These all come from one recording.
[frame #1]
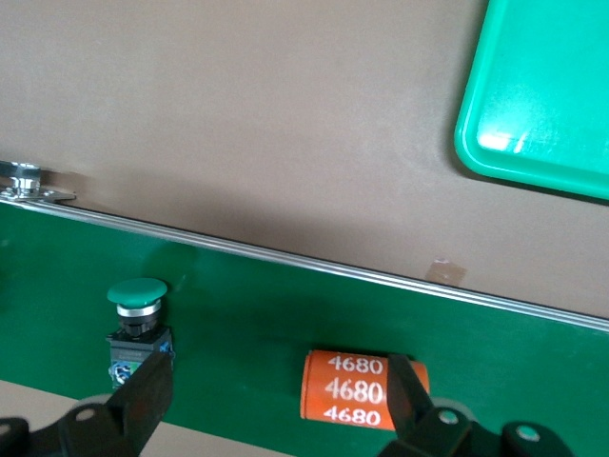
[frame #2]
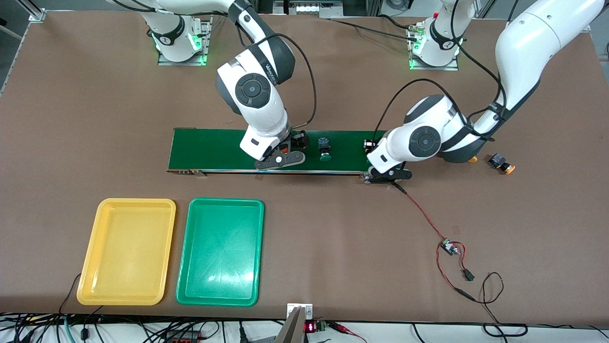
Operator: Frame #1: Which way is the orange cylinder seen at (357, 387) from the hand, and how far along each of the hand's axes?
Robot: 1.7 inches to the right, 2.0 inches down, 2.7 inches forward.
